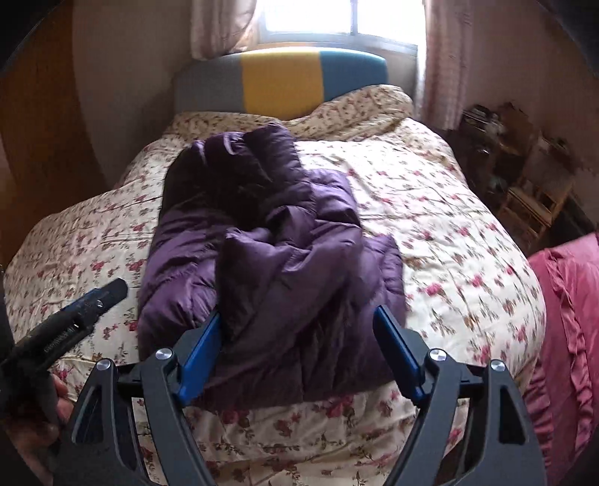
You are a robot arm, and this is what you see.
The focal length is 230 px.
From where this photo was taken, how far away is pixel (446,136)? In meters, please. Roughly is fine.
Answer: It's 1.17 meters away.
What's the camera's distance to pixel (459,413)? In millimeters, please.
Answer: I'd estimate 164 millimeters.
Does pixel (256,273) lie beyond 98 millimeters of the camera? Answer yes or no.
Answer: Yes.
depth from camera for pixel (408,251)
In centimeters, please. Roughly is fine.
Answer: The depth is 32 centimeters.
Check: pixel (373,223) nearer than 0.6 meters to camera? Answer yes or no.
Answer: Yes.
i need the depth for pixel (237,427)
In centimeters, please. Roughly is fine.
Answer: 17 centimeters from the camera.
